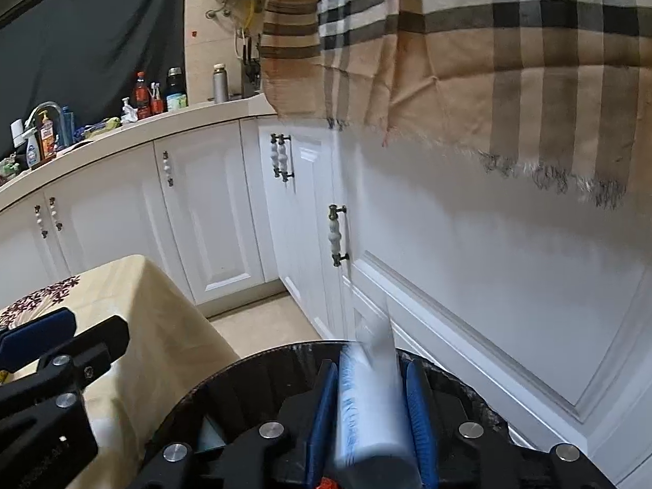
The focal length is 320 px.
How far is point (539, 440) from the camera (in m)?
0.305
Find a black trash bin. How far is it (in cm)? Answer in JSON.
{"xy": [247, 377], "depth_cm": 27.3}
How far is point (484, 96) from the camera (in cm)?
18.7
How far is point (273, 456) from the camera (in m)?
0.070
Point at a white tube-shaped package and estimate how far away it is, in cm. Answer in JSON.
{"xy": [372, 423], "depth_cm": 8.7}
